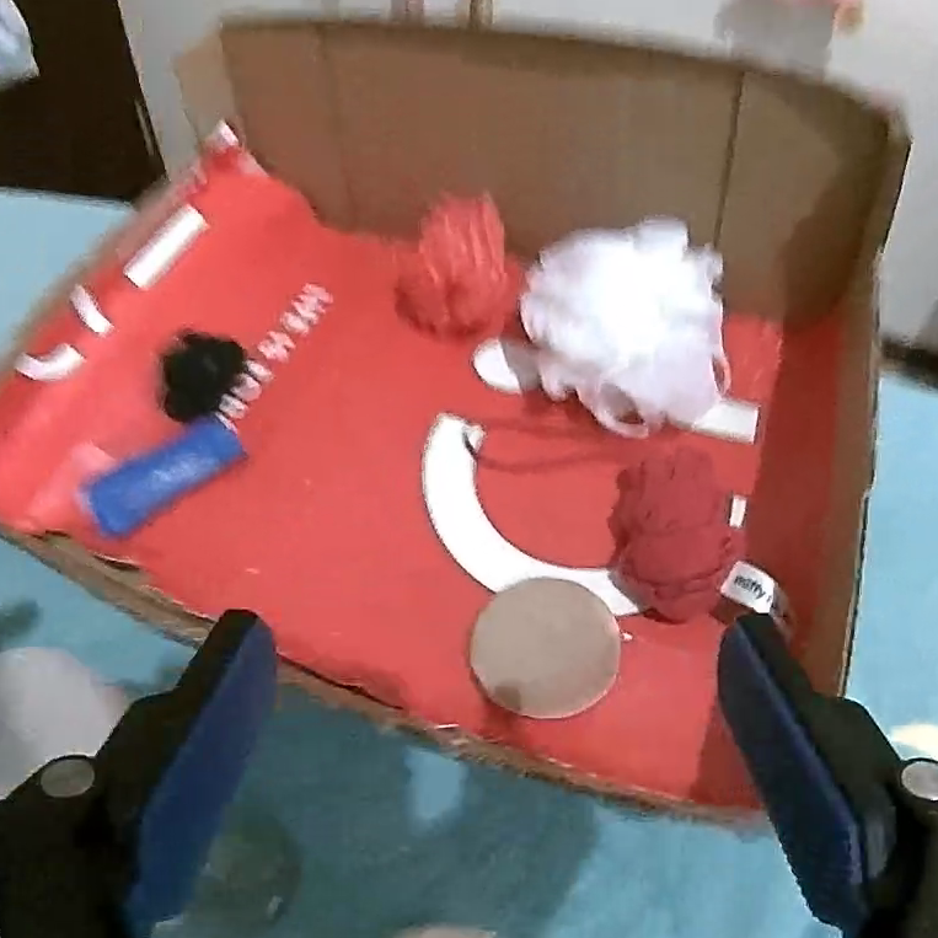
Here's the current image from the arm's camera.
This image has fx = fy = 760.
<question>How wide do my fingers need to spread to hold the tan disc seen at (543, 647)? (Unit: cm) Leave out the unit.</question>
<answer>5.5</answer>
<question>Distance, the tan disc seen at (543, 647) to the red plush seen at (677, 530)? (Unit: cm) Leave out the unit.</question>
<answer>6.4</answer>
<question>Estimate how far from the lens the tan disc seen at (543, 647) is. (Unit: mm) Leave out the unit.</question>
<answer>264</answer>
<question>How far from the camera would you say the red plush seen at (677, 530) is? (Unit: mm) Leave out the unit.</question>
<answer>267</answer>
